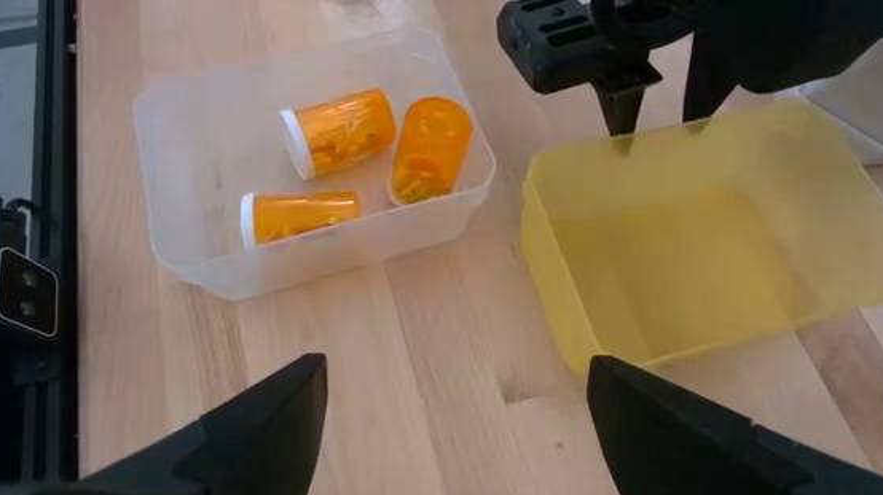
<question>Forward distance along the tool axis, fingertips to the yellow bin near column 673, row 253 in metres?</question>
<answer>0.228 m.</answer>
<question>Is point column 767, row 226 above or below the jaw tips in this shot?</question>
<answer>Above.</answer>
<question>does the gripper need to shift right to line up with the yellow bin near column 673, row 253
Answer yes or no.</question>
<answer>Yes.</answer>
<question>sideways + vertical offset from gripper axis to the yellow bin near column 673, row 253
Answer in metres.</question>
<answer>Right by 0.161 m, down by 0.042 m.</answer>
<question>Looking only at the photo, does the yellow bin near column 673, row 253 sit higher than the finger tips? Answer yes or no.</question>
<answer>Yes.</answer>
